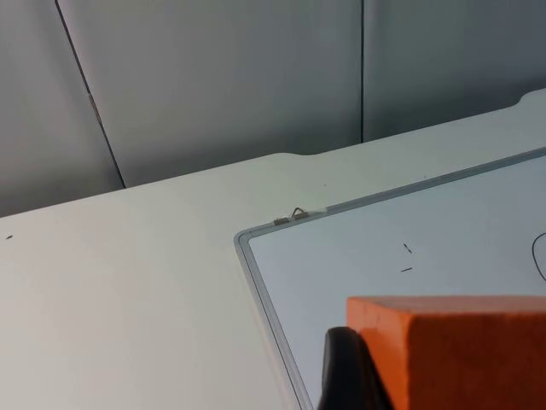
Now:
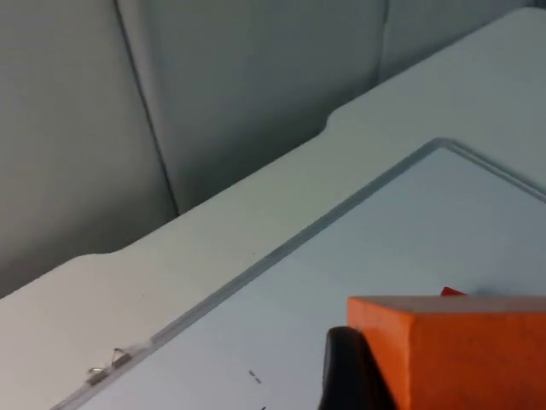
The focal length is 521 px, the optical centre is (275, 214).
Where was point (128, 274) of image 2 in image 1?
[316, 170]
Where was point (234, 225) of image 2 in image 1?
[412, 155]
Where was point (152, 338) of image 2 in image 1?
[326, 208]
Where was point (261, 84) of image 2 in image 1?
[466, 50]
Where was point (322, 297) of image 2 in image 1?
[482, 211]
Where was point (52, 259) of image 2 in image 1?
[259, 157]
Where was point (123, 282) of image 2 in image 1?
[311, 174]
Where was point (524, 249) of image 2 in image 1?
out of view
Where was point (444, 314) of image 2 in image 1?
on the gripper
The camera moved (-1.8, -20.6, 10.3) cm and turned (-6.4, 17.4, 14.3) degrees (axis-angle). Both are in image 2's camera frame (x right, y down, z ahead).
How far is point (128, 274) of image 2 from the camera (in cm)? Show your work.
Same point in image 1: (316, 170)
Lens distortion: small
Without the rotation = (316, 170) rotated by (6.4, -17.4, -14.3) degrees = (136, 120)
Parallax in y = 120 - 274 = -154 px
Pixels from centre = 120 - 214 = -94 px
Depth = (focal length × move down - pixels from centre × move ahead) / parallax = (521 × (-20.6) - (-94) × 10.3) / (-154) = (-10732.6 - (-968.2)) / (-154) = -9764.4 / (-154) = 63.4 cm
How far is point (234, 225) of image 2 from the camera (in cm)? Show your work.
Same point in image 1: (412, 155)
Lens distortion: small
Without the rotation = (412, 155) rotated by (6.4, -17.4, -14.3) degrees = (227, 85)
Parallax in y = 85 - 225 = -140 px
Pixels from centre = 85 - 214 = -129 px
Depth = (focal length × move down - pixels from centre × move ahead) / parallax = (521 × (-20.6) - (-129) × 10.3) / (-140) = (-10732.6 - (-1328.7)) / (-140) = -9403.9 / (-140) = 67.2 cm
